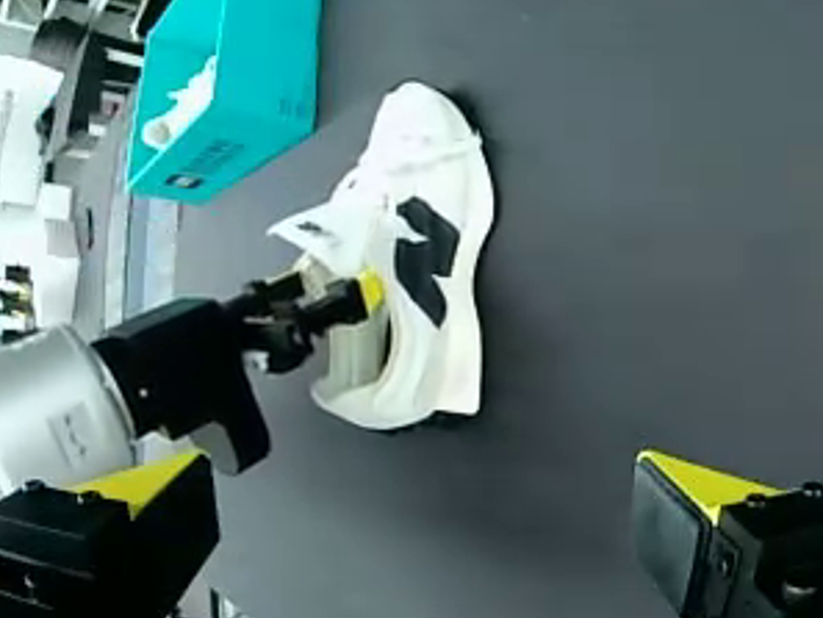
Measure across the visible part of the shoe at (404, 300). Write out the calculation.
Physical size ≈ 22.0 cm
Edge pixels: (366, 145), (432, 414)
Size in pixels = sqrt((432 - 366)^2 + (414 - 145)^2) = 277 px
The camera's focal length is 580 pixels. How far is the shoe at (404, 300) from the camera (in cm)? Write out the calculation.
Distance from the camera = focal length * physical size / size in pixels = 580 * 22.0 / 277 = 46.1 cm
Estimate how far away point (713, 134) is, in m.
0.335
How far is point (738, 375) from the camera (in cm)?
30.7
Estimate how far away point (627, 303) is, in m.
0.370
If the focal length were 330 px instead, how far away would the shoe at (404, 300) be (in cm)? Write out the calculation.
Distance from the camera = focal length * physical size / size in pixels = 330 * 22.0 / 277 = 26.2 cm
